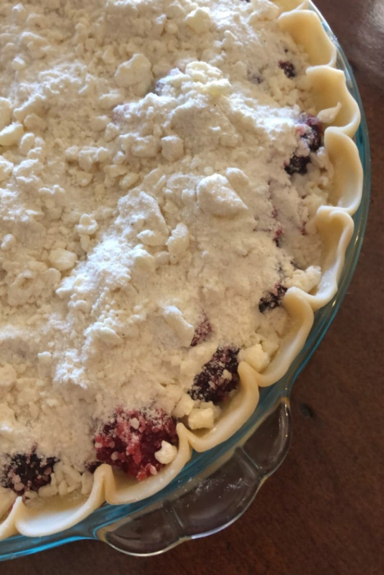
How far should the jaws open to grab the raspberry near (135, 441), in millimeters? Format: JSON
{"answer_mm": 21}
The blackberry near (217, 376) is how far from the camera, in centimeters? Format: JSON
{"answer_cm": 23.6}
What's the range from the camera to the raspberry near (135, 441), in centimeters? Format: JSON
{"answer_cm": 23.1}
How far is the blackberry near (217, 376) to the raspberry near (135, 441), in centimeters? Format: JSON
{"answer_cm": 3.1}
